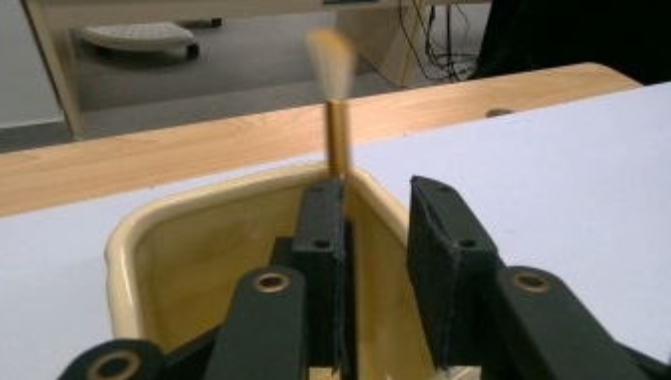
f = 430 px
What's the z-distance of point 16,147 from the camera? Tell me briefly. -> Around 1.147 m.
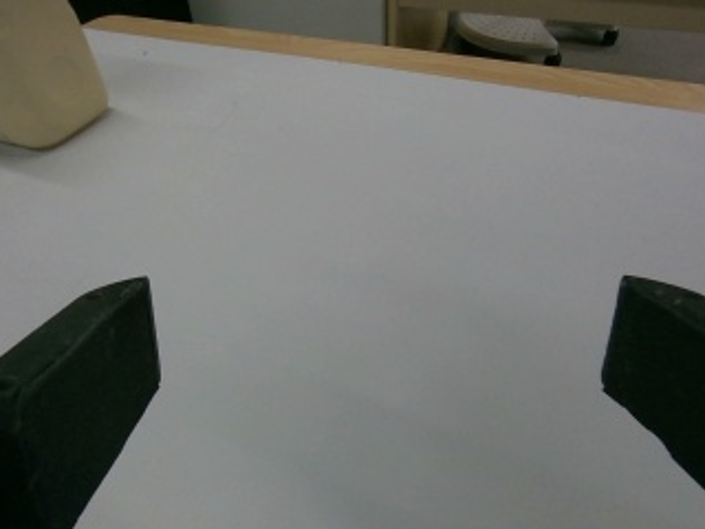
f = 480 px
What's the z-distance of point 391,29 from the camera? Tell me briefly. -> Around 1.419 m.
